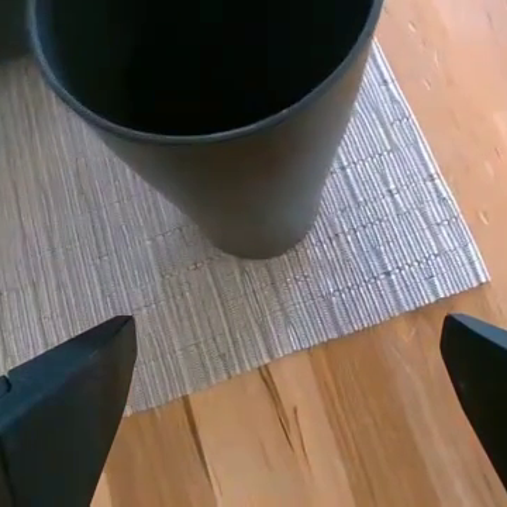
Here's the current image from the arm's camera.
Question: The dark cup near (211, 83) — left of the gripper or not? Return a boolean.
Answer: true

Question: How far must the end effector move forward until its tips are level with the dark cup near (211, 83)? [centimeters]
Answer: 8.9 centimeters

